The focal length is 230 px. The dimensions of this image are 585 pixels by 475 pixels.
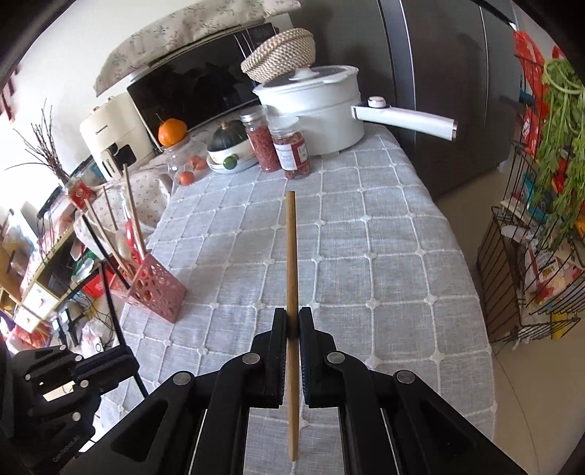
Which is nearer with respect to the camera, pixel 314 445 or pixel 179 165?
pixel 314 445

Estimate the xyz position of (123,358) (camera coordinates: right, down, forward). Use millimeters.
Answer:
(-121, 72, 113)

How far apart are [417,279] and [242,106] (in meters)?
0.643

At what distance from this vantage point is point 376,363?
0.669ft

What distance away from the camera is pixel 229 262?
0.347 metres

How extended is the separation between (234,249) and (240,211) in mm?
94

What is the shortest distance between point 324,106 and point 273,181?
0.610ft

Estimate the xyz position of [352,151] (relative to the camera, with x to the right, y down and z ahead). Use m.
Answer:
(0.127, -0.229, 0.439)

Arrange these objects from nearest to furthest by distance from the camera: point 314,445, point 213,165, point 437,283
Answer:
point 314,445 → point 437,283 → point 213,165

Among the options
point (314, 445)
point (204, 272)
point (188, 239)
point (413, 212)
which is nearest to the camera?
point (314, 445)

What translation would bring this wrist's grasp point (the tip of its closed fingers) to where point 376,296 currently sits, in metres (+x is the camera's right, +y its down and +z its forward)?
(0.095, 0.010, 0.122)

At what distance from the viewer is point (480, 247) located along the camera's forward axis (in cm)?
46.3

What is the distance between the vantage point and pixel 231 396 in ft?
0.185

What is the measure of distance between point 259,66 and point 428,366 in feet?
1.885

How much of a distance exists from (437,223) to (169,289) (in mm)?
413

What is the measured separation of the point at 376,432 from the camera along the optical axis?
4.3 cm

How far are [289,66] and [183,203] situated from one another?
40.0 centimetres

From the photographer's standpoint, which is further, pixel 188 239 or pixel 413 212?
pixel 188 239

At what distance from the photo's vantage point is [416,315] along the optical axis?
8.69 inches

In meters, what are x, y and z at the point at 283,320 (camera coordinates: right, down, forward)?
(-0.005, 0.030, 0.106)

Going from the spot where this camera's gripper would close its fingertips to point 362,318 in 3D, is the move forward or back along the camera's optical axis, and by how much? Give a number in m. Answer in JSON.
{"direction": "forward", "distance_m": 0.111}

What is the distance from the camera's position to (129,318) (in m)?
0.332

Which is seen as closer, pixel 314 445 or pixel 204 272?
pixel 314 445

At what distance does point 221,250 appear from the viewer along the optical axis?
0.367 metres

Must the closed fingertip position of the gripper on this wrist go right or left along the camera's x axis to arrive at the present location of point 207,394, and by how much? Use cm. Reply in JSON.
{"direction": "left", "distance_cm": 3.1}

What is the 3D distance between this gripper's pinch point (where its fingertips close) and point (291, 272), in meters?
0.028

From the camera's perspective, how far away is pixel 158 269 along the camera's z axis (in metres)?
0.283
